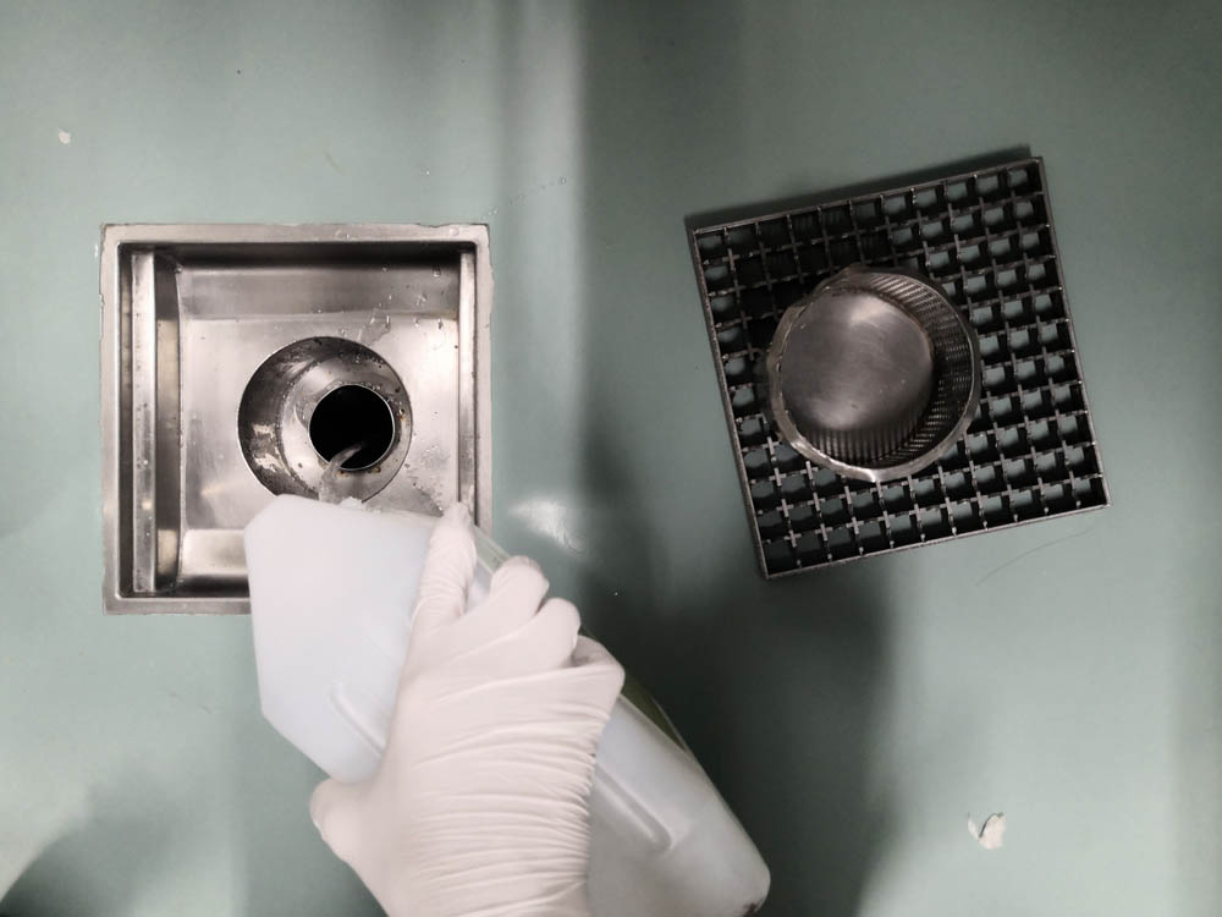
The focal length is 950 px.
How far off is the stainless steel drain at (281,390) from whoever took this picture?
0.633 metres
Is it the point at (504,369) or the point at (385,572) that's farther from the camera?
The point at (504,369)
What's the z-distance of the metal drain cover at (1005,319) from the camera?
0.588 metres
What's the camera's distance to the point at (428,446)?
0.621 metres
